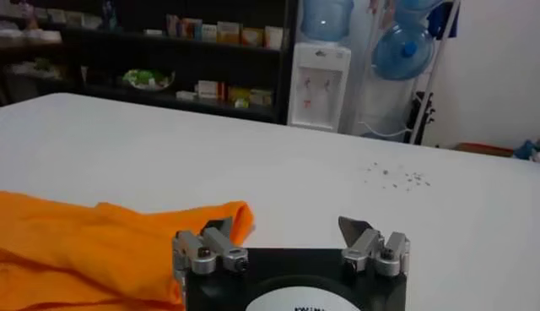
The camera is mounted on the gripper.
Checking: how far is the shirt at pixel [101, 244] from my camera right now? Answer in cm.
28.6 cm
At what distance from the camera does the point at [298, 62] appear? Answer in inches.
57.4 in
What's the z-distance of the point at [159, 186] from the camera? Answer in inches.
16.2 in
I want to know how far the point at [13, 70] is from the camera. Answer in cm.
209.7 cm
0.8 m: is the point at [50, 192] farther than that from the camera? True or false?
false
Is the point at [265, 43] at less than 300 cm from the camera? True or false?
true
